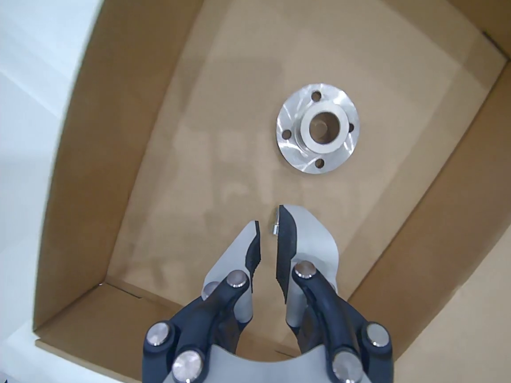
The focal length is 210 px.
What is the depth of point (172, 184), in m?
0.157
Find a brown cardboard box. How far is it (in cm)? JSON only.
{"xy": [168, 157], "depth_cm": 15.2}
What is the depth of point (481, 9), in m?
0.110
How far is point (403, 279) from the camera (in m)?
0.148
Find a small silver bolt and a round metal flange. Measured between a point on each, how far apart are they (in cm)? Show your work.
Small silver bolt: at (188, 365), depth ≈ 5.5 cm
Round metal flange: at (317, 126), depth ≈ 14.5 cm
Difference in the image plane ≈ 11.1 cm
Depth difference = 14.5 - 5.5 = 9.0 cm
Total distance = sqrt(difference in the image plane^2 + depth difference^2) = sqrt(11.1^2 + 9.0^2) = 14.3 cm
